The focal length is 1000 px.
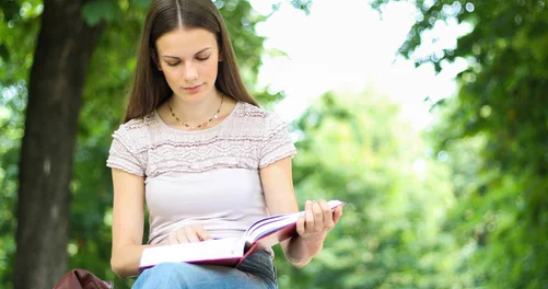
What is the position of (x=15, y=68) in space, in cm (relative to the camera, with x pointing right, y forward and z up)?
(-275, 1058, 81)

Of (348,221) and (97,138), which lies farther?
(348,221)

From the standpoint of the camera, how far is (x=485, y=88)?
8949 millimetres

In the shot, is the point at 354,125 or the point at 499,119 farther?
the point at 354,125

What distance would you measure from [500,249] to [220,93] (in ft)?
27.0

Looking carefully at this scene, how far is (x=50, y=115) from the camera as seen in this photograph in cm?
701

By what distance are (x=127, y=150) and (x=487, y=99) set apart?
20.6 feet

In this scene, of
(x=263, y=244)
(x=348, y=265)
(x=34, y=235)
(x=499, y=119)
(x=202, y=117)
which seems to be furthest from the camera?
(x=348, y=265)

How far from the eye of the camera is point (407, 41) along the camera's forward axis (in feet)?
25.0

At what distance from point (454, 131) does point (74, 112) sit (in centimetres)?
459

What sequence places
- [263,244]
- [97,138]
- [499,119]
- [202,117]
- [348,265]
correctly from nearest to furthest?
[263,244]
[202,117]
[499,119]
[97,138]
[348,265]

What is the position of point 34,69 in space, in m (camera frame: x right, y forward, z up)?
(-1.70, 7.07, 0.53)

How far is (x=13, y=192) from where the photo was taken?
12.4 metres

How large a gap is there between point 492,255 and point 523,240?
34.6 inches

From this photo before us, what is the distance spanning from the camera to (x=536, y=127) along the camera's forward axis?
364 inches

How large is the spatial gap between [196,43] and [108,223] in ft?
29.0

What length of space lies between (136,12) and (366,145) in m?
21.2

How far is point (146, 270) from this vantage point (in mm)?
2744

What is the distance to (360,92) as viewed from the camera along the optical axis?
31424mm

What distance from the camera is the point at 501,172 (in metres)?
10.4

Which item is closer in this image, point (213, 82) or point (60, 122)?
point (213, 82)

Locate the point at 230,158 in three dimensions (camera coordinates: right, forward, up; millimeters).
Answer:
(-143, 3244, -45)

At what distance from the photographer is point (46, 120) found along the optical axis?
7.01 m
